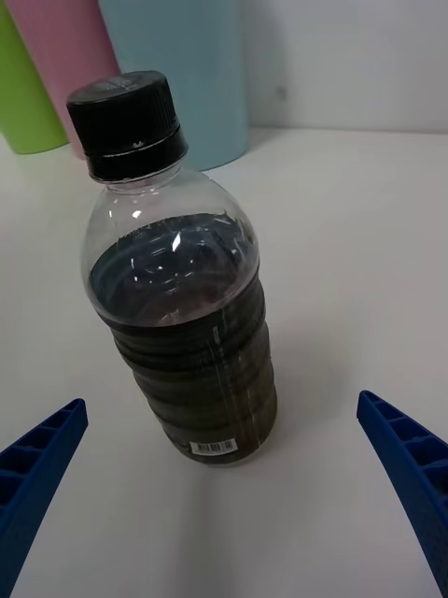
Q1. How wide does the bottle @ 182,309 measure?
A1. 6.5 cm

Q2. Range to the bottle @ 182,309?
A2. 12.2 cm

